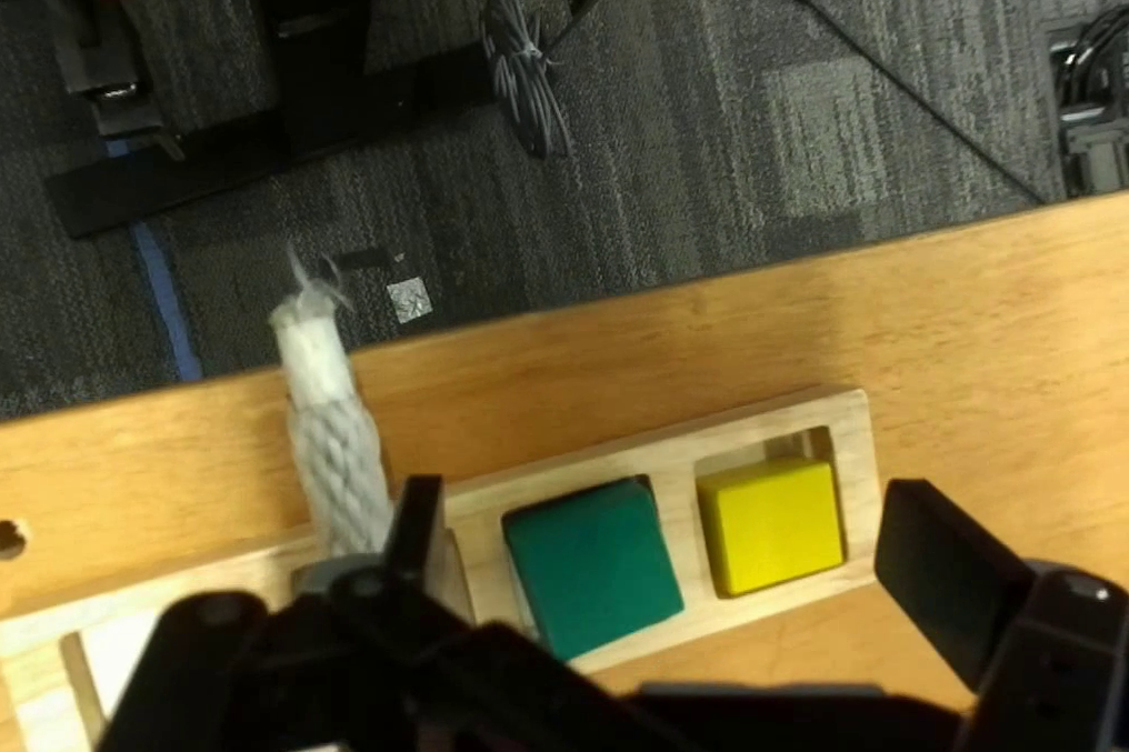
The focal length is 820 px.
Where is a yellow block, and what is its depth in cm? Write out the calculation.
Pixel: (775, 527)
Edge pixels: (704, 540), (840, 508)
Apparent span = sqrt((840 - 704)**2 + (540 - 508)**2) = 140 px
Real span ~ 3.7 cm
Distance = focal length * real span / apparent span = 820 * 3.7 / 140 = 21.7 cm
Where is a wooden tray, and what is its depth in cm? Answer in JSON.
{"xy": [853, 483], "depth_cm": 21.4}
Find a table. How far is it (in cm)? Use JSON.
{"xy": [1042, 328], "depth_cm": 23.5}
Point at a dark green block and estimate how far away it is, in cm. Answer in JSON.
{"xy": [593, 564], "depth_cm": 19.4}
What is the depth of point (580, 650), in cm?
19.4
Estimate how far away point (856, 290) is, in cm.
22.0
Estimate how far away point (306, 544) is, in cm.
19.0
